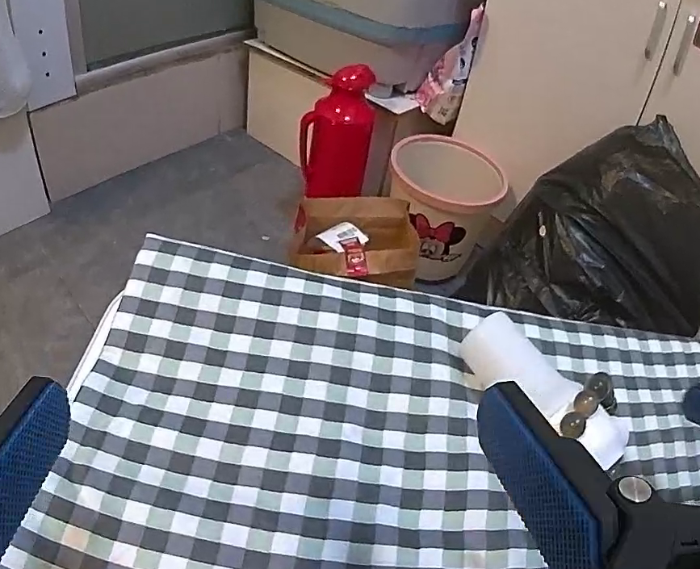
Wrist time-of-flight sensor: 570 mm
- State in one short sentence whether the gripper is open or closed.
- The gripper is open.
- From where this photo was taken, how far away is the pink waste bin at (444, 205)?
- Approx. 85.9 centimetres
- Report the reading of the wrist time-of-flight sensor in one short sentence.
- The wrist time-of-flight sensor reads 570 mm.
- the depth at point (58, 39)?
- Approx. 78.3 centimetres
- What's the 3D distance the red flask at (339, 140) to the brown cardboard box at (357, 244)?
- Approx. 29.0 centimetres
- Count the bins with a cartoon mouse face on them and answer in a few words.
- One bin.
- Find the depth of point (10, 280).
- Approx. 84.8 centimetres
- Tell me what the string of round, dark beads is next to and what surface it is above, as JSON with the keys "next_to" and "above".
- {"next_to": "white roll", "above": "checked cloth"}
